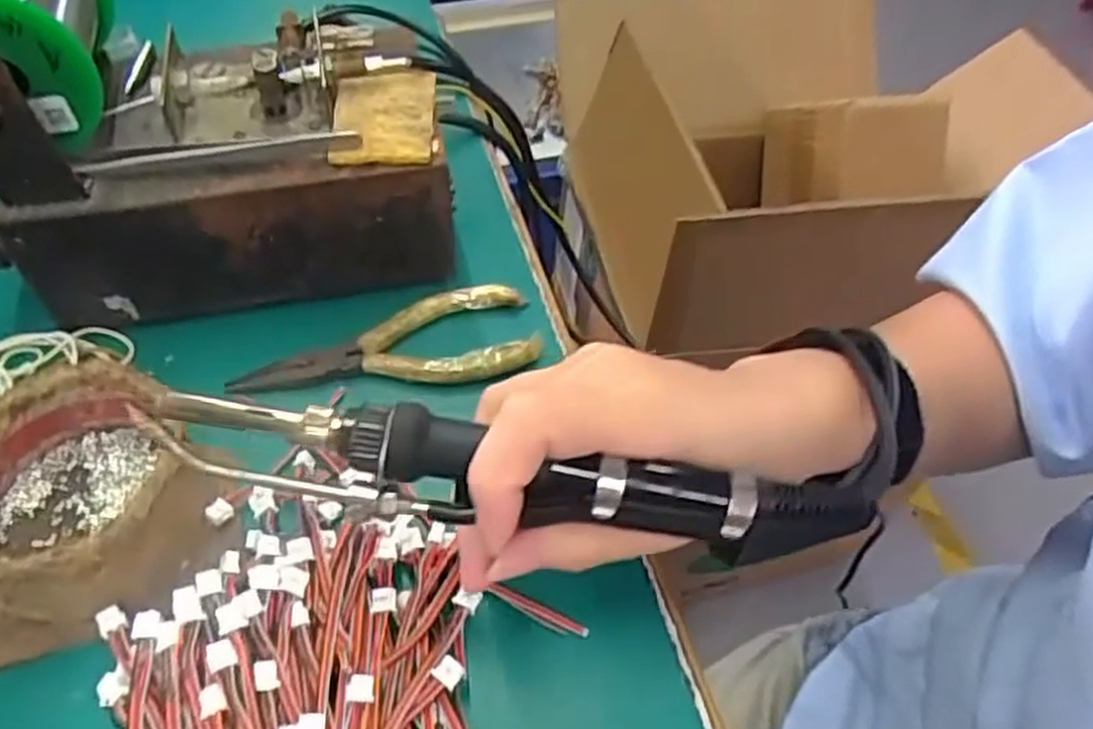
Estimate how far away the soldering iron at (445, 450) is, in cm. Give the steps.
Edges: (146, 405), (830, 541)
Actual size parallel to the image plane: about 19.9 cm
Size in pixels = sqrt((830 - 146)^2 + (541 - 405)^2) = 697 px
Focal length: about 790 px
Distance from the camera = focal length * actual size / size in pixels = 790 * 19.9 / 697 = 22.6 cm
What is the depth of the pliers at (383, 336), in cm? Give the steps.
Edges: (224, 390), (537, 336)
Actual size parallel to the image plane: about 13.9 cm
Size in pixels = sqrt((537 - 224)^2 + (390 - 336)^2) = 318 px
Distance from the camera = focal length * actual size / size in pixels = 790 * 13.9 / 318 = 34.5 cm
